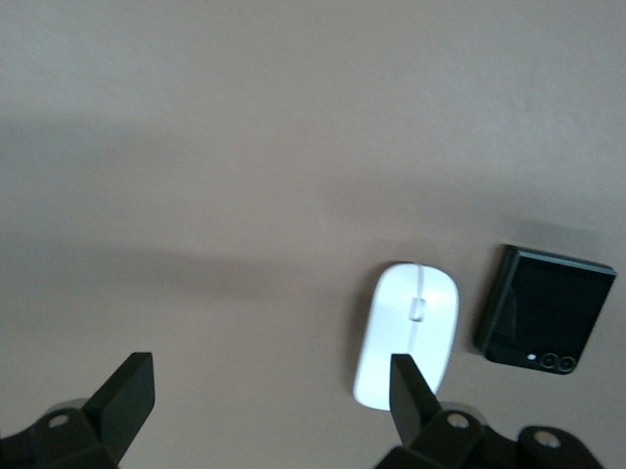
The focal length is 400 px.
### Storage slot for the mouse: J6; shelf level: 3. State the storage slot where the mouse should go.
Slot J6

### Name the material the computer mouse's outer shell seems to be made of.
Plastic

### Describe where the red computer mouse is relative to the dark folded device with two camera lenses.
The mouse is white, not red, and it is to the left of the dark device.

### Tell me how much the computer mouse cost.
Can't tell from the photo.

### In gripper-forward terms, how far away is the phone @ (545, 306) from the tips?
Roughly 11.3 centimeters.

